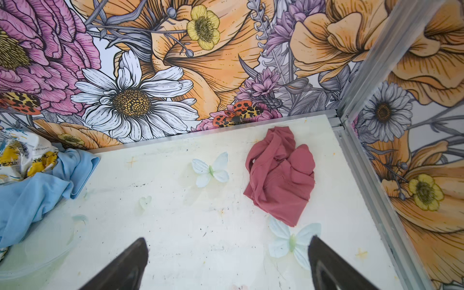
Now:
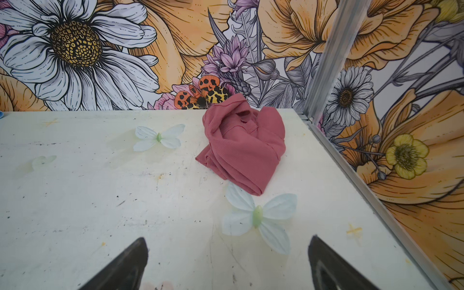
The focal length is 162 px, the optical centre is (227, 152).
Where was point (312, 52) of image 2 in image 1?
[351, 62]
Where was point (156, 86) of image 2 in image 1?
[197, 116]
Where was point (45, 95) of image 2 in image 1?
[117, 135]
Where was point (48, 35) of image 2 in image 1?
[111, 102]
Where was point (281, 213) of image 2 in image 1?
[309, 239]
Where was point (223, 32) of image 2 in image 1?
[254, 68]
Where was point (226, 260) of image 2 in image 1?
[274, 273]
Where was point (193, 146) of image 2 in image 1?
[238, 178]
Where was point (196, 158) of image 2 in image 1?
[244, 193]
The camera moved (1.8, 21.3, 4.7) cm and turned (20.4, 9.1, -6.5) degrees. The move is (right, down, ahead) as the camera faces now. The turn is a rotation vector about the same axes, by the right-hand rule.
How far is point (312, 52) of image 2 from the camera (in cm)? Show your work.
Match in image 1: (351, 62)
Lens distortion: small, but non-square pixels can throw off triangulation
Depth by eye ≈ 39.4 cm
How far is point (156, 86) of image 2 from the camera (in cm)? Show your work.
Match in image 1: (197, 116)
Lens distortion: small
Without the rotation = (197, 116) rotated by (-20.4, -9.1, 6.5) degrees = (171, 169)
Shift in y = 169 − 86 = 83 px
Pixels from centre = 169 − 152 = 17 px
Depth = (focal length × move down − pixels from centre × move ahead) / shift = (162 × 21.3 − 17 × 4.7) / 83 = (3450.6 − 79.9) / 83 = 3370.7 / 83 = 40.6 cm
